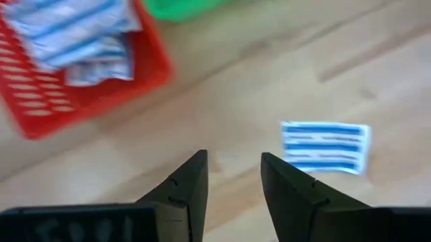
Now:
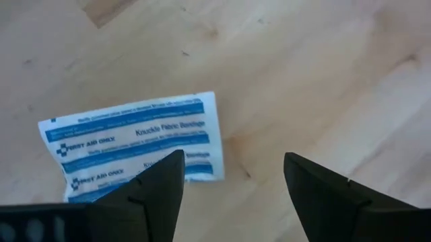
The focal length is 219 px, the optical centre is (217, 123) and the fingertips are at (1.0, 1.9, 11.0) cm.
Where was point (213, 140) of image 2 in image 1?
[362, 152]
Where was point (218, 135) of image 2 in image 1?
[366, 149]
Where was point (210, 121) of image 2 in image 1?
[365, 141]
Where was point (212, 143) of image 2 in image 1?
[361, 153]
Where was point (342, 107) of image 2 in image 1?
out of view
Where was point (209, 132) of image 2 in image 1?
[363, 147]
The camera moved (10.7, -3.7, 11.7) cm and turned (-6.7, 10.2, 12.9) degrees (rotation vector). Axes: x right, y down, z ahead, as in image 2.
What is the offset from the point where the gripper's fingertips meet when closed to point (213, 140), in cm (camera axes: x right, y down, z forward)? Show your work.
In image 1: (362, 152)
Lens distortion: small
Without the rotation = (362, 152) rotated by (6.7, -10.2, -12.9) degrees = (311, 99)
Shift in x = 311 - 213 = 98 px
Pixels from centre = 311 - 217 = 94 px
Depth = (focal length * move right - pixels from centre * move ahead) / shift = (219 * 10.7 - 94 * 11.7) / 98 = (2343.3 - 1099.8) / 98 = 1243.5 / 98 = 12.7 cm
Right of the camera = (x - centre x) * depth / focal length = (213 - 217) * 12.7 / 219 = -0.2 cm
Down from the camera = (y - centre y) * depth / focal length = (140 - 123) * 12.7 / 219 = 1.0 cm
From the fingertips = (right, down, depth) - fingertips = (-0.2, 1.0, 12.7) - (1.0, 1.9, 11.0) = (-1.2, -0.9, 1.7) cm
Between the fingers? no
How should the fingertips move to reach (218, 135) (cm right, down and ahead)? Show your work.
In image 1: (366, 149)
Lens distortion: small
Without the rotation = (366, 149) rotated by (6.7, -10.2, -12.9) degrees = (314, 96)
Shift in x = 314 - 218 = 96 px
Pixels from centre = 314 - 217 = 97 px
Depth = (focal length * move right - pixels from centre * move ahead) / shift = (219 * 10.7 - 97 * 11.7) / 96 = (2343.3 - 1134.9) / 96 = 1208.4 / 96 = 12.6 cm
Right of the camera = (x - centre x) * depth / focal length = (218 - 217) * 12.6 / 219 = 0.1 cm
Down from the camera = (y - centre y) * depth / focal length = (135 - 123) * 12.6 / 219 = 0.7 cm
From the fingertips = (right, down, depth) - fingertips = (0.1, 0.7, 12.6) - (1.0, 1.9, 11.0) = (-0.9, -1.2, 1.6) cm
Between the fingers? no
